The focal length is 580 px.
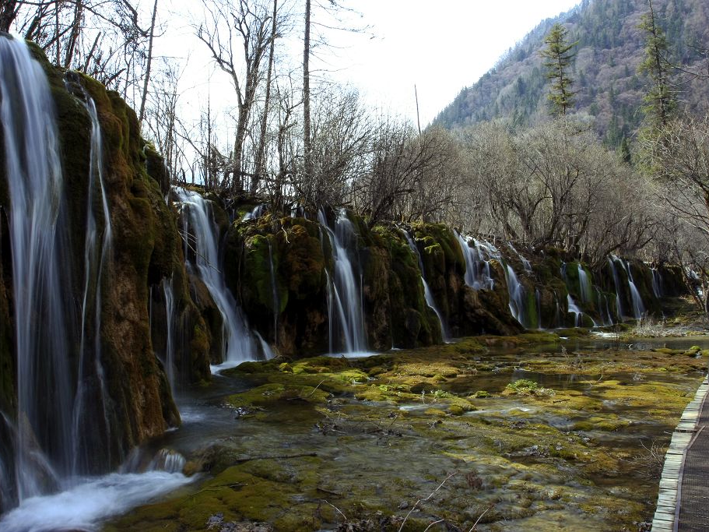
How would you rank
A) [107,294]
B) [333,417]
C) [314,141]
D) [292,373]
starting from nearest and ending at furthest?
[107,294] < [333,417] < [292,373] < [314,141]

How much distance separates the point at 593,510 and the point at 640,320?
23.6m

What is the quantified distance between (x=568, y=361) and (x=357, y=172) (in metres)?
10.9

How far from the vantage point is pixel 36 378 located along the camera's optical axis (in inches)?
224

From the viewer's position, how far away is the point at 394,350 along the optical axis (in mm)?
17327

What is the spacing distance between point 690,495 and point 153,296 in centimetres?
838

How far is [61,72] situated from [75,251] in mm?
2309

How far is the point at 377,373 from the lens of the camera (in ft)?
40.8

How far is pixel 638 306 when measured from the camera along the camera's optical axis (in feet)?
128

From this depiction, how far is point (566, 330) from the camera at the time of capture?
78.9ft

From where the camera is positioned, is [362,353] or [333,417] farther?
[362,353]

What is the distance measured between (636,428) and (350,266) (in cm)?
1084

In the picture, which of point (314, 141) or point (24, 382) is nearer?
point (24, 382)

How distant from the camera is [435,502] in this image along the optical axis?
16.5 feet

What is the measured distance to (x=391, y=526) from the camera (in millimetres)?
4515

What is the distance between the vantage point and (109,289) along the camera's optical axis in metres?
6.58

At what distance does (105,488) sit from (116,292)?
7.26 feet

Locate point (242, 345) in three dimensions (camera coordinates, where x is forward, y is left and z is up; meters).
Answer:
(14.09, 2.71, -1.92)

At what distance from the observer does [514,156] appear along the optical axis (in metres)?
37.6

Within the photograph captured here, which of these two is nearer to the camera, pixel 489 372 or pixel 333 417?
pixel 333 417

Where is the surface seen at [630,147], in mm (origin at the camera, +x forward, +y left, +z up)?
(74349, -34732, 14885)

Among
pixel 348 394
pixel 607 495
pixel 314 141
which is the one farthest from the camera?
pixel 314 141

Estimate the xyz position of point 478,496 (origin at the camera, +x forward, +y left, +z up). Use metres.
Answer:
(5.17, -1.09, -2.03)
